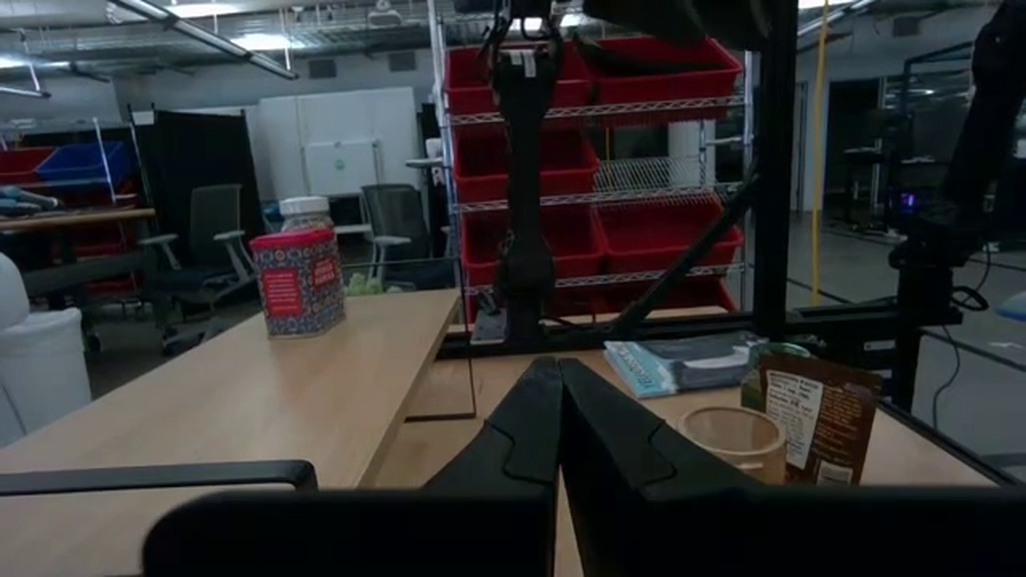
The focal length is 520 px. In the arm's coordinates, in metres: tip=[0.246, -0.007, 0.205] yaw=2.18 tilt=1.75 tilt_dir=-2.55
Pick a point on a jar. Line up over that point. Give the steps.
Jar: pixel (305, 210)
Spot straight below the gripper: below the picture
Error right in the picture ≈ -0.192 m
Error up in the picture ≈ 0.351 m
Picture right, in the arm's axes = (cos(yaw), sin(yaw)) = (cos(2.18), sin(2.18)) = (-0.572, 0.820)
Picture up, in the arm's axes = (-sin(yaw), cos(yaw)) = (-0.820, -0.572)
Move = error right × picture right + error up × picture up = -0.192 × (-0.572, 0.820) + 0.351 × (-0.820, -0.572) = (-0.178, -0.358) m
New position = tip + move = (0.246, -0.007) + (-0.178, -0.358) = (0.068, -0.365) m
Distance to move = √((-0.178)² + (-0.358)²) = 0.400 m
Already lined up (within 0.02 m)? 0.400 ≥ 0.02, so no
